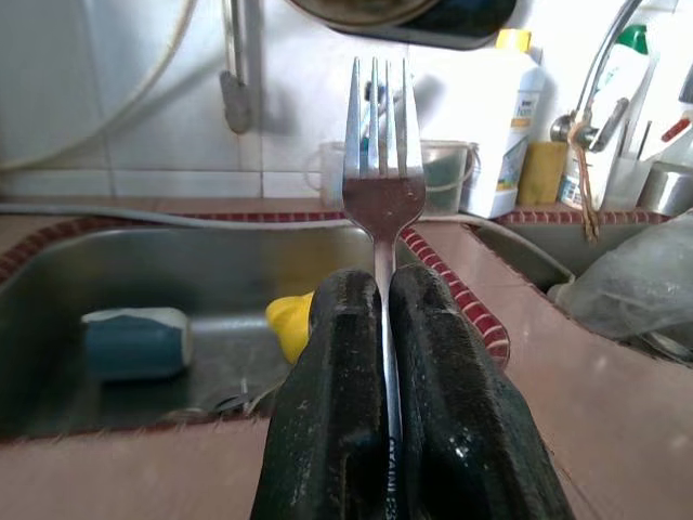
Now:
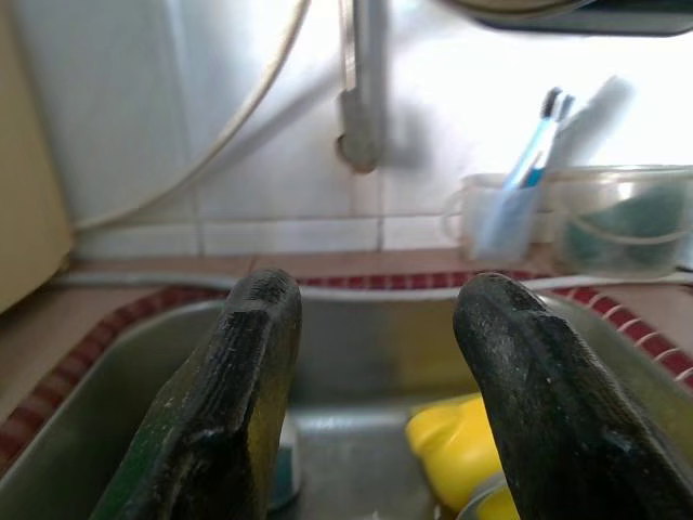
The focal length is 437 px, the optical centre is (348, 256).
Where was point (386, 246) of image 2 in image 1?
[265, 194]
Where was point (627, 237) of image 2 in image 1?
[423, 187]
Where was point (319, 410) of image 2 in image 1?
[210, 317]
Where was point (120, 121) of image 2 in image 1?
[40, 81]
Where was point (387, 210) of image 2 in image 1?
[265, 166]
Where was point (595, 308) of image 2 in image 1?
[402, 235]
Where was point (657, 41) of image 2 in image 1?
[458, 53]
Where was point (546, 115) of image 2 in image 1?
[369, 99]
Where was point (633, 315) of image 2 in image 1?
[422, 238]
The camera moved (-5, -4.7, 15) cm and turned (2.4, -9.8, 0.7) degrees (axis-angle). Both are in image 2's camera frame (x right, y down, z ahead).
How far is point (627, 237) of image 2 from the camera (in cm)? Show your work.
In image 1: (423, 187)
Lens distortion: small
Corrected for the turn = (423, 187) rotated by (-2.4, 9.8, -0.7) degrees = (502, 202)
Disparity in x = 502 − 627 = -125 px
Pixels from centre = 502 − 348 = 154 px
Depth = (focal length × move right − pixels from centre × move ahead) / disparity = (437 × (-5) − 154 × 15) / (-125) = (-2185 − 2310) / (-125) = -4495 / (-125) = 36.0 cm
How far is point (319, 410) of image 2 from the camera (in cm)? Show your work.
In image 1: (210, 317)
Lens distortion: small
Corrected for the turn = (210, 317) rotated by (-2.4, 9.8, -0.7) degrees = (289, 334)
Disparity in y = 334 − 410 = -76 px
Pixels from centre = 334 − 256 = 78 px
Depth = (focal length × move down − pixels from centre × move ahead) / disparity = (437 × (-4.7) − 78 × 15) / (-76) = (-2053.9 − 1170) / (-76) = -3223.9 / (-76) = 42.4 cm
